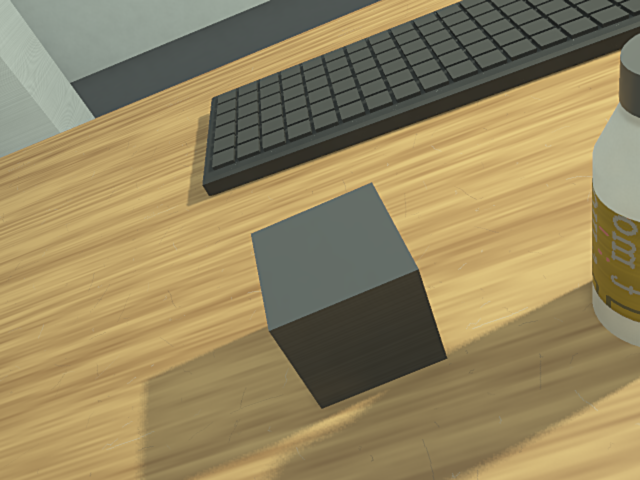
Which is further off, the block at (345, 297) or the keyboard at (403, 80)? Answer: The keyboard.
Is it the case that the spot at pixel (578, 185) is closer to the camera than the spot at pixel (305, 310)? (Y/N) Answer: N.
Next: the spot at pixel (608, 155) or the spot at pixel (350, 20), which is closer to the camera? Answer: The spot at pixel (608, 155).
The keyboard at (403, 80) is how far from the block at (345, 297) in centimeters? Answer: 22 cm.
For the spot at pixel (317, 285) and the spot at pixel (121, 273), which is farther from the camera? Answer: The spot at pixel (121, 273).
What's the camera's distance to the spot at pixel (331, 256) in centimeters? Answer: 20 cm.
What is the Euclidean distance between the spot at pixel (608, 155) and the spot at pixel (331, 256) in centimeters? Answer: 10 cm.
